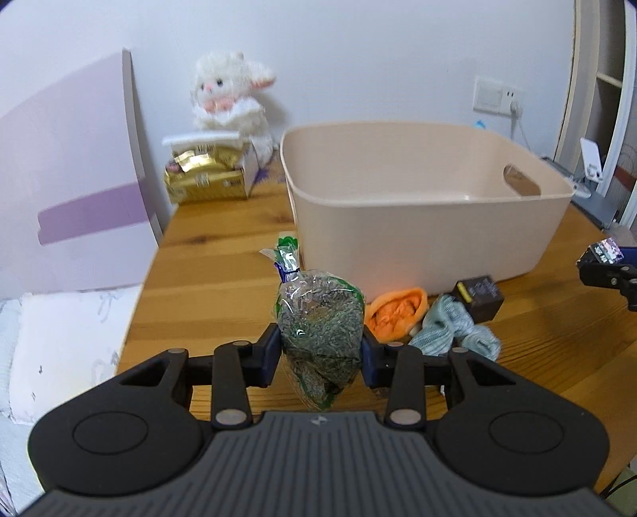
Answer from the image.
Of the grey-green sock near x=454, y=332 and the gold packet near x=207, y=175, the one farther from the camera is the gold packet.
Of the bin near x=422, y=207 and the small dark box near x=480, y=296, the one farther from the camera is the small dark box.
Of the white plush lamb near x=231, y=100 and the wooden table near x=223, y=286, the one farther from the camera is the white plush lamb.
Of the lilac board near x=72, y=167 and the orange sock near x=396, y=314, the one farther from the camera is the lilac board.
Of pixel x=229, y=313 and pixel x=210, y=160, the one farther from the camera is pixel x=210, y=160.
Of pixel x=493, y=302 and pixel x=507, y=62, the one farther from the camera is pixel x=507, y=62.
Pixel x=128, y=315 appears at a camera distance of 569mm.
